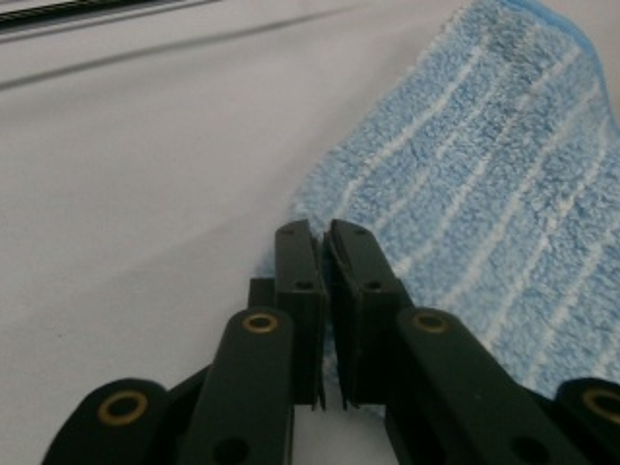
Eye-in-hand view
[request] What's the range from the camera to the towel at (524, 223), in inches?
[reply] Its depth is about 5.6 inches.
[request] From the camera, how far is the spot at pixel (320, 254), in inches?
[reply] The camera is 4.3 inches from the spot at pixel (320, 254).
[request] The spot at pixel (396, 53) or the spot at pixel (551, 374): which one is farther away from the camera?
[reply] That's the spot at pixel (396, 53).
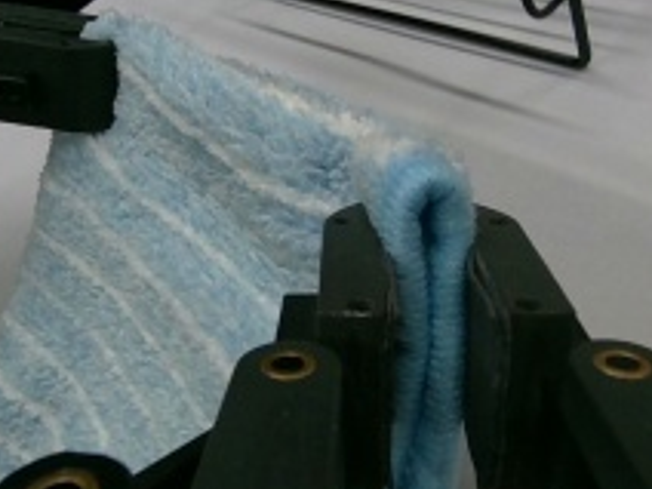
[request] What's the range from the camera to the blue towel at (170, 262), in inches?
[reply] Its depth is about 6.3 inches.
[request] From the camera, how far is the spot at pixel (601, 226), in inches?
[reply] The camera is 7.6 inches from the spot at pixel (601, 226).
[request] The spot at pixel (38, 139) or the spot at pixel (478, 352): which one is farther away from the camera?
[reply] That's the spot at pixel (38, 139).
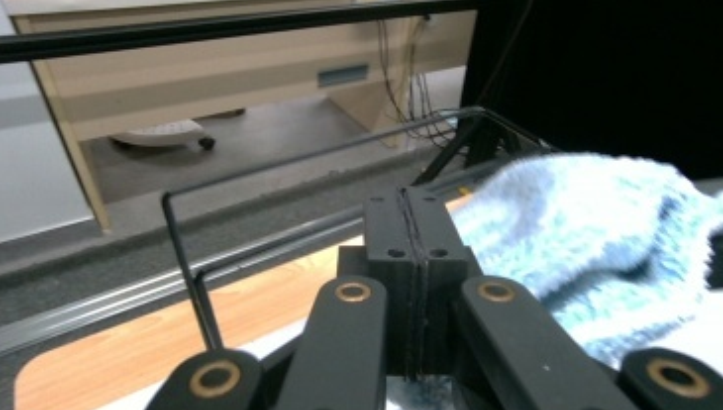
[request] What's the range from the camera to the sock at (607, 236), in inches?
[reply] Its depth is about 5.5 inches.
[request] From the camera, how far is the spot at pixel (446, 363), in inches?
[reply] The camera is 3.3 inches from the spot at pixel (446, 363).
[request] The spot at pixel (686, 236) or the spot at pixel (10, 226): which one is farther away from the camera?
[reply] That's the spot at pixel (10, 226).
